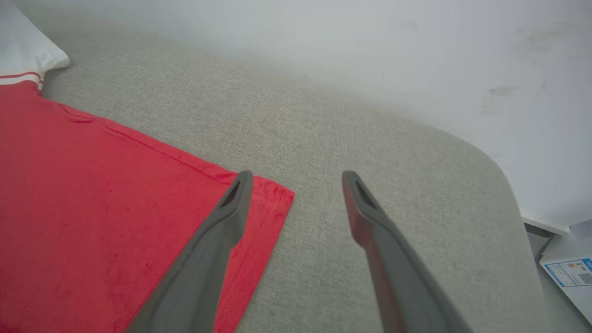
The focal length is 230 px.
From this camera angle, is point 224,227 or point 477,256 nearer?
point 224,227

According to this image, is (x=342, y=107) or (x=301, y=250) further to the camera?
(x=342, y=107)

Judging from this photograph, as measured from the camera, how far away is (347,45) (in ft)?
1.327

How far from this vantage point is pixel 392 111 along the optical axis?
1.570ft

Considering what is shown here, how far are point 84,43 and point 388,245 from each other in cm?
41.7

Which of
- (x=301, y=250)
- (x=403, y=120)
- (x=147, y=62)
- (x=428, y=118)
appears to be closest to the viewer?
(x=301, y=250)

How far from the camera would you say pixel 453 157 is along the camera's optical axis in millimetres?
301

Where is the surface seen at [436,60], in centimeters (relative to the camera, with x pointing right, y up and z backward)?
(24.5, 17.5, -38.1)

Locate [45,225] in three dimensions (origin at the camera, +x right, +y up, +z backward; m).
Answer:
(-0.187, -0.048, -0.159)

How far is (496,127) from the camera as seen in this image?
43.9 centimetres

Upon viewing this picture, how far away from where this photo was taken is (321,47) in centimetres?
42.1

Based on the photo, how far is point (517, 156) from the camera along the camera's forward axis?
0.469 metres

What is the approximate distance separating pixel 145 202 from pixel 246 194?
13.4 centimetres

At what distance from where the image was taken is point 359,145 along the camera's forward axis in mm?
267

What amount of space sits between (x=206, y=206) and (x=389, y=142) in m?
0.226

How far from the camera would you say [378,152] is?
0.267 meters

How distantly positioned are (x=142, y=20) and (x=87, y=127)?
40.5 cm

